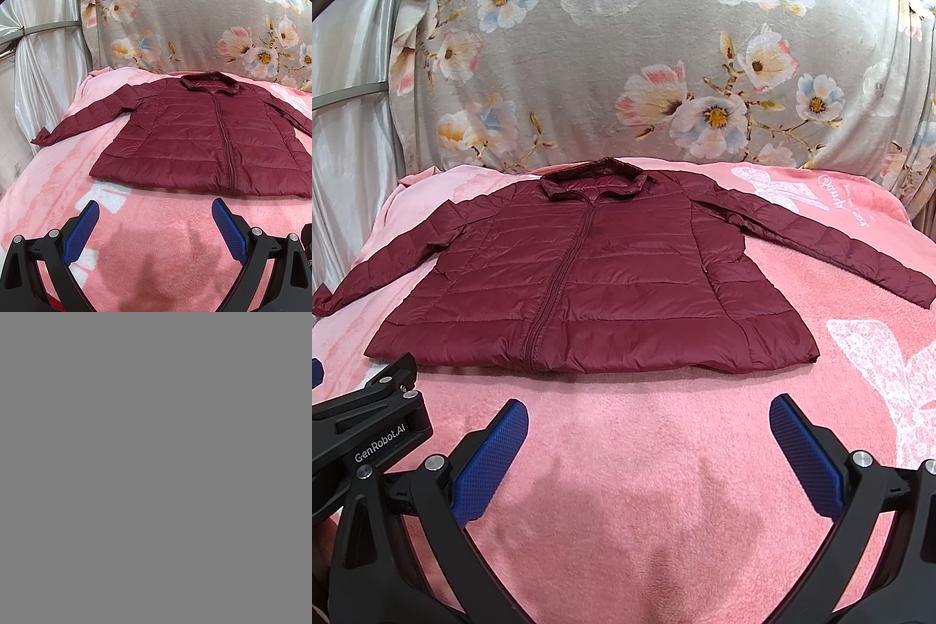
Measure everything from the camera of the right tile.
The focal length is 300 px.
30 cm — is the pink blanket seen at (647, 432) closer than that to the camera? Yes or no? Yes
